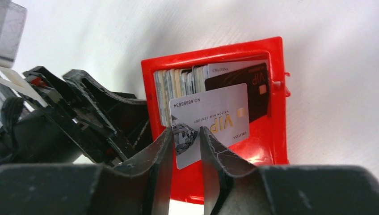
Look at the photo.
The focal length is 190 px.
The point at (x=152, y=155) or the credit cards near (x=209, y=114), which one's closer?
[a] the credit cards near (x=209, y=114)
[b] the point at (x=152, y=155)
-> b
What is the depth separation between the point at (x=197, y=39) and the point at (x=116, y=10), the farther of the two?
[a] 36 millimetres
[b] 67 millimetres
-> a
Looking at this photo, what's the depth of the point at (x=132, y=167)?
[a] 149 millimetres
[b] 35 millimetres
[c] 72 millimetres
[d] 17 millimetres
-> c
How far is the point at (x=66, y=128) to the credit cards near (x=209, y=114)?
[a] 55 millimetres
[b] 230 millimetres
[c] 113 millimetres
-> c
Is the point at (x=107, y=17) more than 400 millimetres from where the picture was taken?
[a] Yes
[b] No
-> b
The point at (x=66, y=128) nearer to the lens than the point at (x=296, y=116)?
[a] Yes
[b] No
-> a
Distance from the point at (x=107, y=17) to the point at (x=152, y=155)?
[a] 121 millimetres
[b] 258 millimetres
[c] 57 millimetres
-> b
